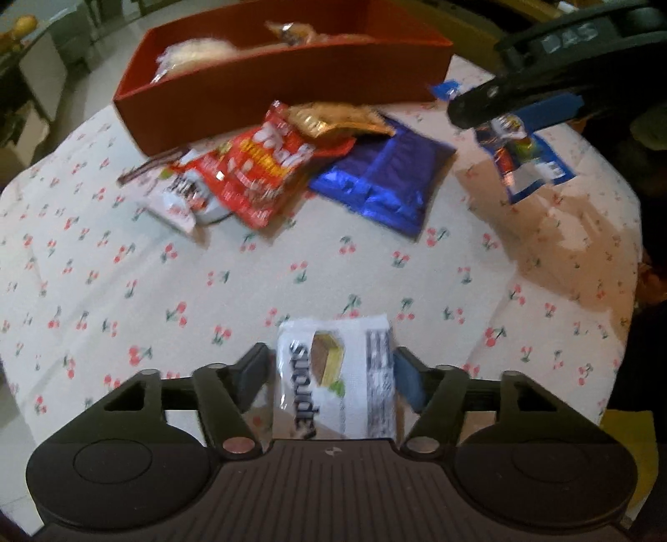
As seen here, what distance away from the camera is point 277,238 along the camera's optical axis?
19.3 centimetres

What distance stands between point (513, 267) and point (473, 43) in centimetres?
35.4

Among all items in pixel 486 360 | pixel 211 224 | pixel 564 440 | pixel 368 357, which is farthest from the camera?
pixel 211 224

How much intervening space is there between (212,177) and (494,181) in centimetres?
21.5

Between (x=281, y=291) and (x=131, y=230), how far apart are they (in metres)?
0.13

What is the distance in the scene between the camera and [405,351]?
0.449 feet

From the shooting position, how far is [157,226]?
0.636 feet

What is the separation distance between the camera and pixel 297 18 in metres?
0.28

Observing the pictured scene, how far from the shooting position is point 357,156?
20.9 cm

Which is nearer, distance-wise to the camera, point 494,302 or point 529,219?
point 494,302

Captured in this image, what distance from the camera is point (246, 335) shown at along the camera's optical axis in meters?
0.17

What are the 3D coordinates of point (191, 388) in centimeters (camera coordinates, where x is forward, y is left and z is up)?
(8.8, 4.5, -3.4)

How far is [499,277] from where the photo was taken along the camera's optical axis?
0.19 m

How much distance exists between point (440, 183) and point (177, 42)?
348mm

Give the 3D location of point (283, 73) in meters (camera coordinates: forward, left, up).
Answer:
(0.197, 0.038, 0.159)

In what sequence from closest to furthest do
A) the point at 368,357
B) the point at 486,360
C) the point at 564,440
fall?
the point at 564,440 → the point at 368,357 → the point at 486,360

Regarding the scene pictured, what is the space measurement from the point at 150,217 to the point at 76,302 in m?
0.09

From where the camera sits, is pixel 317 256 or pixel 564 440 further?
pixel 317 256

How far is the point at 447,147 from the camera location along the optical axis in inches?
8.75

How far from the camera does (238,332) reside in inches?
6.62

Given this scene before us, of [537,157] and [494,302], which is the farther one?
[494,302]

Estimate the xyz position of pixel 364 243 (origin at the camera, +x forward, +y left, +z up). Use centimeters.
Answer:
(19.3, -1.9, 2.5)

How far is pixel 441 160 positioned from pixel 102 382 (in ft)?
0.93
